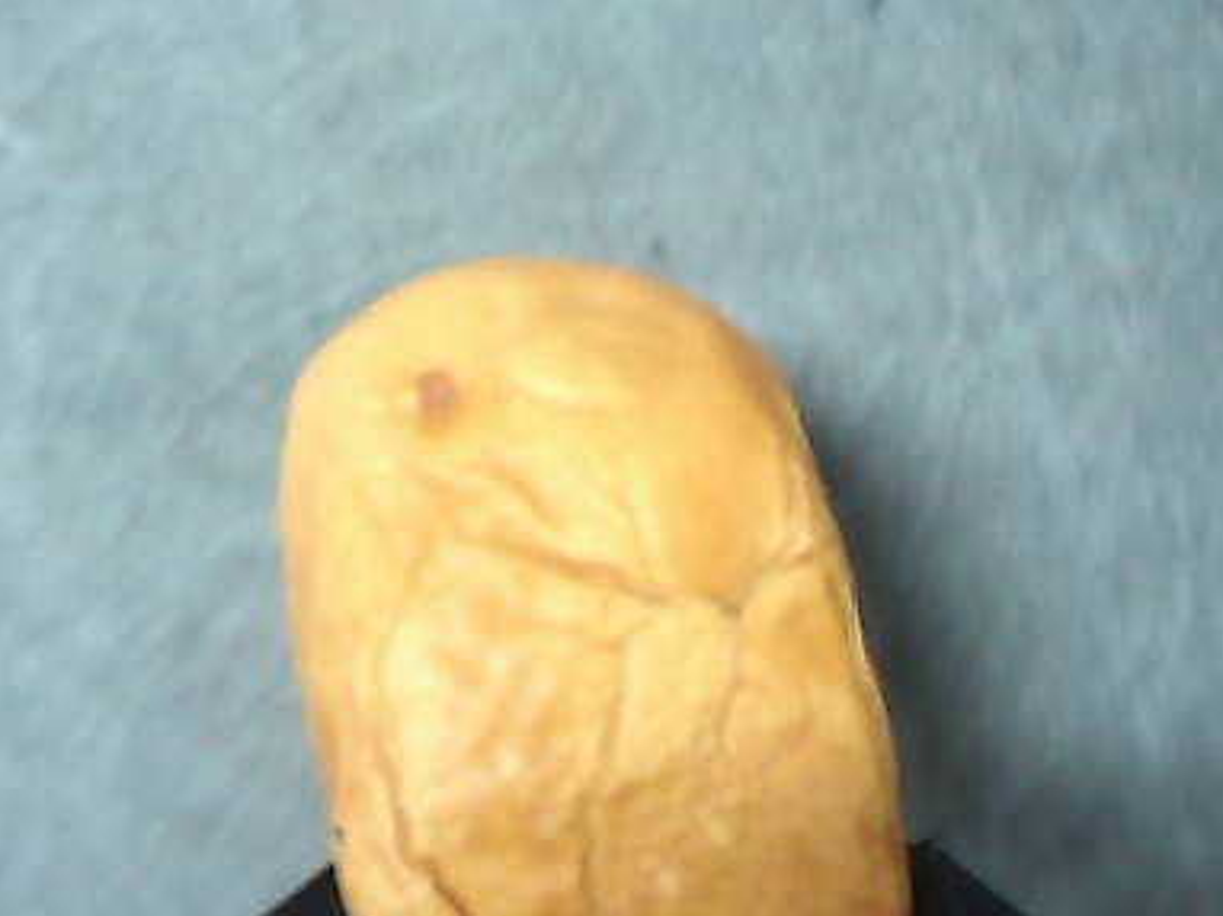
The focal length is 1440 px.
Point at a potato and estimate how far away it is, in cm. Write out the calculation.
Pixel: (600, 779)
Endpoints: (334, 844), (891, 741)
Size in the image = √((891 − 334)² + (844 − 741)²) = 566 px
Physical size ≈ 4.2 cm
Distance = focal length × physical size / size in the image = 1440 × 4.2 / 566 = 10.7 cm
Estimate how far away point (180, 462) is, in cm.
15.6
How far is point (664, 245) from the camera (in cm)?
16.0
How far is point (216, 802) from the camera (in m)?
0.152
